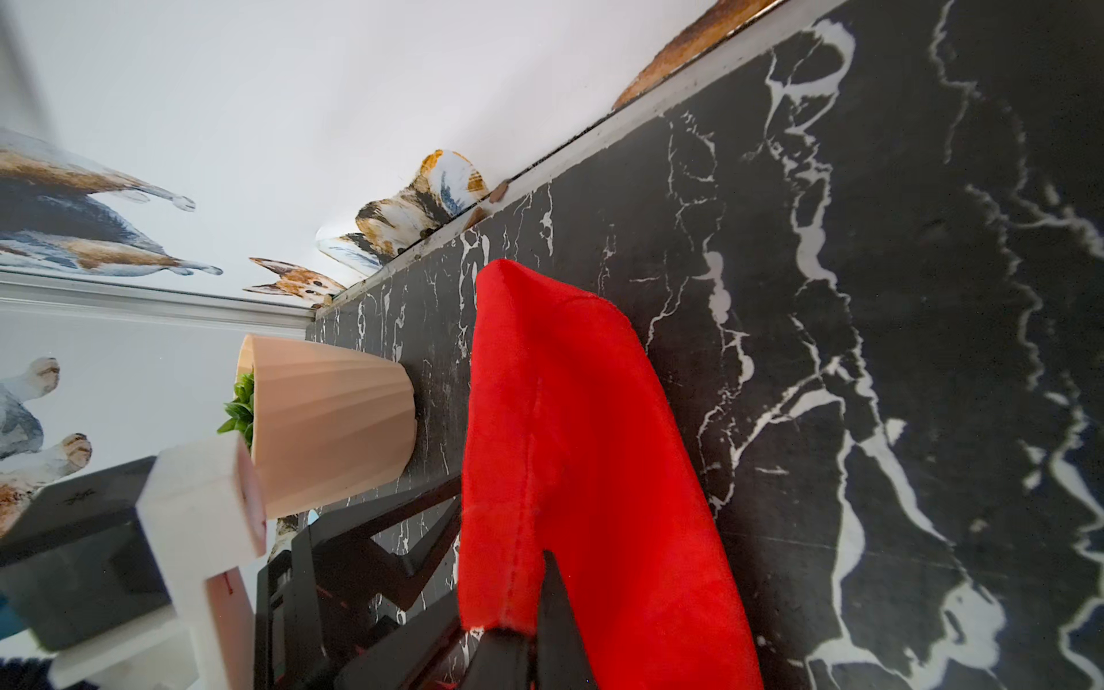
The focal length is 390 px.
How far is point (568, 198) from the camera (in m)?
0.224
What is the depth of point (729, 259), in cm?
15.7
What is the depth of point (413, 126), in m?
0.261
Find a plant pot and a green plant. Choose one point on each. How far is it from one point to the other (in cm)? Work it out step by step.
Plant pot: pixel (335, 425), depth ≈ 28.3 cm
Green plant: pixel (239, 410), depth ≈ 28.8 cm
Offset across the image ≈ 7.5 cm
Depth offset = 28.8 − 28.3 = 0.5 cm
Distance = √(offset across the image² + depth offset²) = √(7.5² + 0.5²) = 7.5 cm
